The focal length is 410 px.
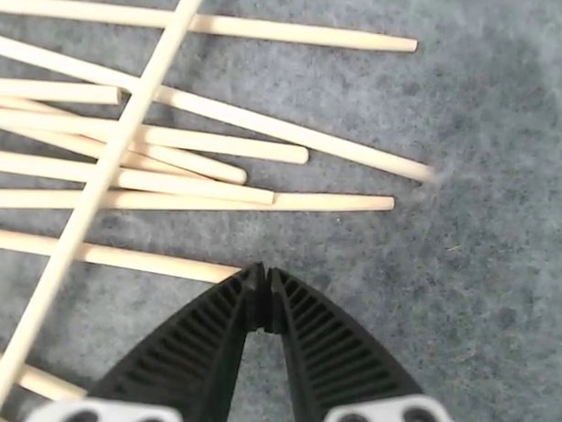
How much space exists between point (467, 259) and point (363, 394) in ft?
0.24

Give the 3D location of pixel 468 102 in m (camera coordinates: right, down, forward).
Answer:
(0.065, -0.038, 0.142)

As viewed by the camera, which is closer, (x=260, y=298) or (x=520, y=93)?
(x=260, y=298)

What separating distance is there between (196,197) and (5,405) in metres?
0.09

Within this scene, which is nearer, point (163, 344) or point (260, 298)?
point (163, 344)

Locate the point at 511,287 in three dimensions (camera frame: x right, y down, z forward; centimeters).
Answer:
(7.6, 2.5, 13.5)

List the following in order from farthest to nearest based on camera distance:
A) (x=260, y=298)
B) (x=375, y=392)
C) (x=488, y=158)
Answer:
(x=488, y=158) > (x=260, y=298) > (x=375, y=392)

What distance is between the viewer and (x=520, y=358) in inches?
5.21

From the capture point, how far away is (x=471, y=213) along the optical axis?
0.451ft

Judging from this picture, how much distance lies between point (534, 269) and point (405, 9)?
100 mm

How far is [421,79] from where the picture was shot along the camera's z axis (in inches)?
5.62

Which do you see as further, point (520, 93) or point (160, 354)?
point (520, 93)

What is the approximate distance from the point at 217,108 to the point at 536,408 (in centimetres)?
14.2

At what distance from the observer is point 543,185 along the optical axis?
13.9 centimetres

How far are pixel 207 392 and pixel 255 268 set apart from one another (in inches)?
1.79

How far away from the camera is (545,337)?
133mm

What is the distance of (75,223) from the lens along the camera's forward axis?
12.3 cm

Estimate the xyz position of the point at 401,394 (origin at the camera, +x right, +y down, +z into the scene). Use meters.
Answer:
(0.024, 0.036, 0.081)

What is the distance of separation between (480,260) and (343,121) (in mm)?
65

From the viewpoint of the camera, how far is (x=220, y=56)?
142 millimetres

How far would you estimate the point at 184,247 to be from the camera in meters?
0.13

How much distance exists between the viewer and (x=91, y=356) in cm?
13.0

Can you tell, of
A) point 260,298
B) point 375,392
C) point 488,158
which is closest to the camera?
point 375,392
